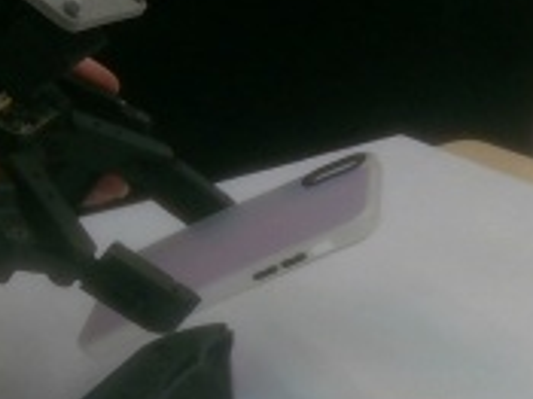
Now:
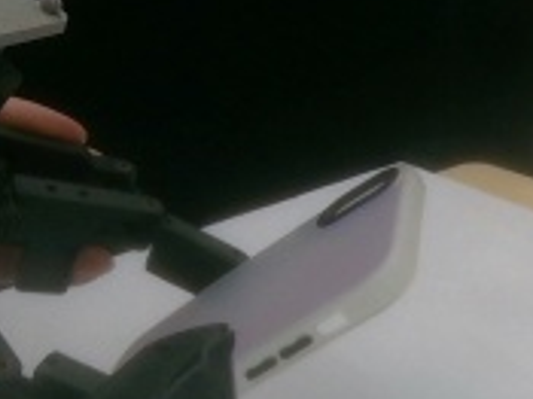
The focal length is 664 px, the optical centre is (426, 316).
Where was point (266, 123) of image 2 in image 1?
[269, 100]
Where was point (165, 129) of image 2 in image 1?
[173, 100]
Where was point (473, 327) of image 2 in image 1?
[466, 275]
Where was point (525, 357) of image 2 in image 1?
[511, 300]
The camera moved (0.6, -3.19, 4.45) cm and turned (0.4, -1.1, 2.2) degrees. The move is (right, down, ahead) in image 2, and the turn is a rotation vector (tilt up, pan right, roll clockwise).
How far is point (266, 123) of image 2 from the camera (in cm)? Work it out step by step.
Match in image 1: (269, 100)
Lens distortion: small
Without the rotation = (269, 100) rotated by (-0.4, 1.1, -2.2) degrees = (275, 112)
Disparity in y = 112 − 123 = -11 px
Pixels from centre = 112 − 316 = -204 px
Depth = (focal length × move down − pixels from centre × move ahead) ÷ disparity = (664 × (-3.19) − (-204) × 4.45) ÷ (-11) = (-2118.16 − (-907.8)) ÷ (-11) = -1210.36 ÷ (-11) = 110.0 cm
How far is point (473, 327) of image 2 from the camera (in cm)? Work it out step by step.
Match in image 1: (466, 275)
Lens distortion: small
Without the rotation = (466, 275) rotated by (-0.4, 1.1, -2.2) degrees = (477, 278)
Disparity in y = 278 − 327 = -49 px
Pixels from centre = 278 − 316 = -38 px
Depth = (focal length × move down − pixels from centre × move ahead) ÷ disparity = (664 × (-3.19) − (-38) × 4.45) ÷ (-49) = (-2118.16 − (-169.1)) ÷ (-49) = -1949.06 ÷ (-49) = 39.8 cm
